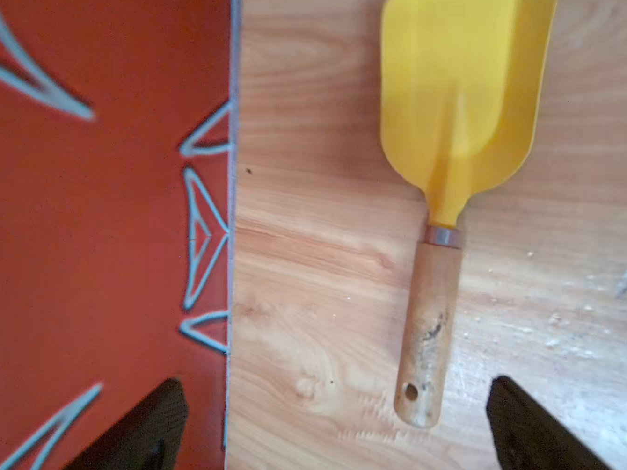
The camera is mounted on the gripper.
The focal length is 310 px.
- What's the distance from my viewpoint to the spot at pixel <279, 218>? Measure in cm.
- Looks like 21.3 centimeters.
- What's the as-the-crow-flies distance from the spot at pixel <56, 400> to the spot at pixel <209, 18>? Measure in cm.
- Straight line: 23.3 centimeters.
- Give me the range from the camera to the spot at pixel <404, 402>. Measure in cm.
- It's 14.8 centimeters away.
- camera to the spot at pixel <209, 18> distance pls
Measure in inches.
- About 8.2 inches from the camera.
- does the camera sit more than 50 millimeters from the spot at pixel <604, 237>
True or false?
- true
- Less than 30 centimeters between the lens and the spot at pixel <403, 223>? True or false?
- true
